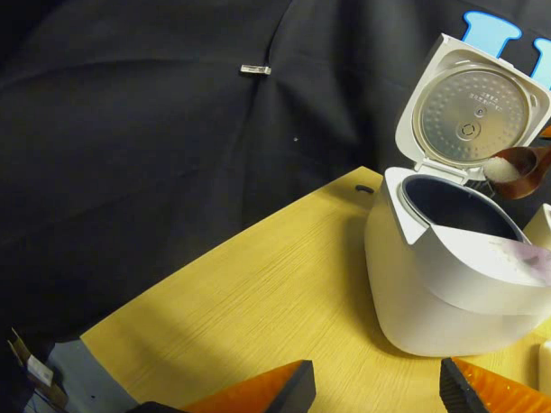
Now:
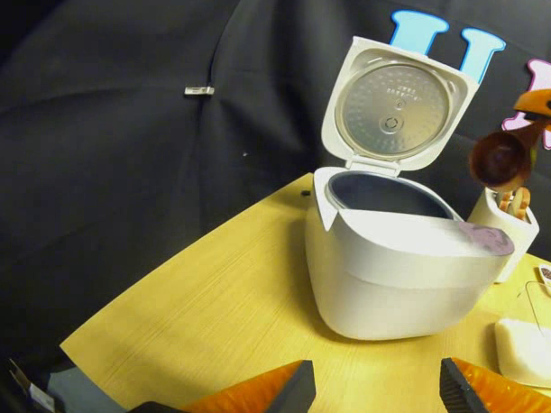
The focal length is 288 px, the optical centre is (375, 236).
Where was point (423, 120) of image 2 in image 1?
[500, 130]
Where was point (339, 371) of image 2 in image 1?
[392, 384]
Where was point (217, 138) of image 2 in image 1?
[270, 121]
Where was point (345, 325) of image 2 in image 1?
[406, 339]
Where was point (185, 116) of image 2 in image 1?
[238, 94]
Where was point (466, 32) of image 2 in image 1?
[539, 42]
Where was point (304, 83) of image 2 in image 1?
[367, 74]
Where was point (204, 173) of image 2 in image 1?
[252, 155]
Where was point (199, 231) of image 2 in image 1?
[239, 214]
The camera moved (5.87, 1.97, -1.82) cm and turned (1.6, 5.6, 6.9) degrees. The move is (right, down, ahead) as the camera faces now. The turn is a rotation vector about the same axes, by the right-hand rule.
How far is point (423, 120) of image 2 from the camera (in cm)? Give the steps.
Match in image 1: (500, 130)
Lens distortion: too large to triangulate
Estimated depth: about 47.1 cm
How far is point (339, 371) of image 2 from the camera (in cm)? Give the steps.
Match in image 1: (392, 384)
Lens distortion: too large to triangulate
Estimated depth: about 31.5 cm
